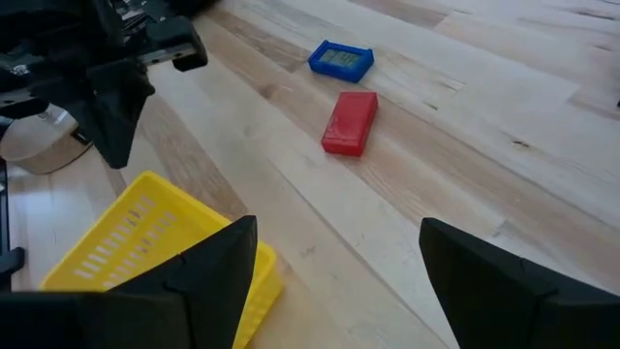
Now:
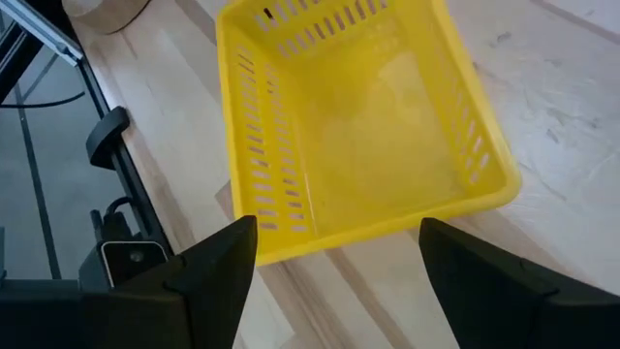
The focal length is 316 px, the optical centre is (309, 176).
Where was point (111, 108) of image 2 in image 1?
[12, 247]
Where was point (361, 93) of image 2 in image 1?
hidden
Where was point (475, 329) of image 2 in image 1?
on the gripper
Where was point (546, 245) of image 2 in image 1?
out of view
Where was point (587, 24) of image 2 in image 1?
[355, 252]
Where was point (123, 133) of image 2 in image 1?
[13, 275]
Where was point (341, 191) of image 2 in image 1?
out of view
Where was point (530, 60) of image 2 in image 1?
[322, 272]
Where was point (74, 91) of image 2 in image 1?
out of view
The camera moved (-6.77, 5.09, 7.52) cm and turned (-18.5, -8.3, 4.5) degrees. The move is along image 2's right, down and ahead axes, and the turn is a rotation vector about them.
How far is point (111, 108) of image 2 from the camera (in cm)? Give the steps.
Same point in image 1: (12, 247)
Lens distortion: small
With the camera's turn undone = (12, 247) rotated by (18.5, 8.3, -4.5) degrees = (96, 160)
Shift in y = 160 - 108 = 52 px
Pixels from centre = 160 - 176 = -16 px
Depth = (focal length · move down - pixels from centre · move ahead) / shift = (316 · 5.09 - (-16) · 7.52) / 52 = (1608.44 - (-120.32)) / 52 = 1728.76 / 52 = 33.2 cm
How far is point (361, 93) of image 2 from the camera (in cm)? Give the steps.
Same point in image 1: hidden, so can't triangulate
Depth by eye ≈ 19.8 cm
